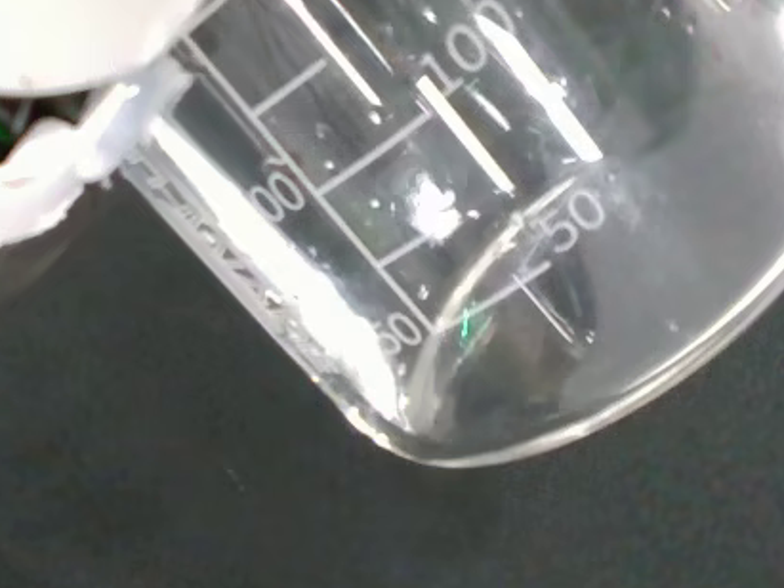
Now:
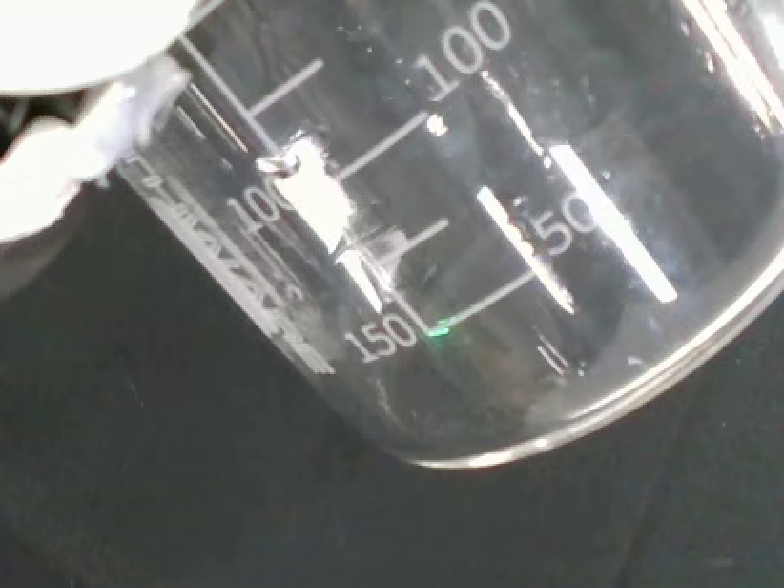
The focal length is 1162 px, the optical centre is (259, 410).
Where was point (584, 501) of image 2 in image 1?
[752, 564]
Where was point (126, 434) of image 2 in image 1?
[226, 519]
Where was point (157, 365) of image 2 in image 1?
[253, 445]
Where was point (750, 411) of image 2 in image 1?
out of view
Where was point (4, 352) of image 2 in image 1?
[89, 441]
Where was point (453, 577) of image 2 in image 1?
out of view
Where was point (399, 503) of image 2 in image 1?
[538, 577]
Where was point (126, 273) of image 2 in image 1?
[212, 353]
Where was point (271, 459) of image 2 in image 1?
[388, 537]
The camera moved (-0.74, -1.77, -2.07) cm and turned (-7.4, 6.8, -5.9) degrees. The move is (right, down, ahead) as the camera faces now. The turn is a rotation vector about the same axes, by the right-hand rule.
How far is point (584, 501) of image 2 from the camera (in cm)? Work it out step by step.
Match in image 1: (752, 564)
Lens distortion: small
Without the rotation = (752, 564) rotated by (7.4, -6.8, 5.9) degrees = (582, 450)
Parallax in y = 450 - 501 = -51 px
Pixels from centre = 450 - 410 = 40 px
Depth = (focal length × move down - pixels from centre × move ahead) / parallax = (1162 × (-1.77) - 40 × (-2.07)) / (-51) = (-2056.74 - (-82.8)) / (-51) = -1973.94 / (-51) = 38.7 cm
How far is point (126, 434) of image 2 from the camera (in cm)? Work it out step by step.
Match in image 1: (226, 519)
Lens distortion: small
Without the rotation = (226, 519) rotated by (7.4, -6.8, 5.9) degrees = (84, 358)
Parallax in y = 358 - 434 = -76 px
Pixels from centre = 358 - 410 = -52 px
Depth = (focal length × move down - pixels from centre × move ahead) / parallax = (1162 × (-1.77) - (-52) × (-2.07)) / (-76) = (-2056.74 - 107.64) / (-76) = -2164.38 / (-76) = 28.5 cm
